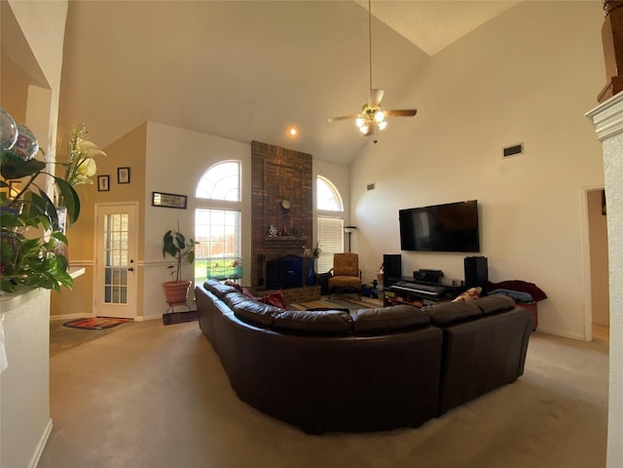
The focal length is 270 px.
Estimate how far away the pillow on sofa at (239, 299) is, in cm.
247.1
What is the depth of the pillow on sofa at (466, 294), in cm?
324.0
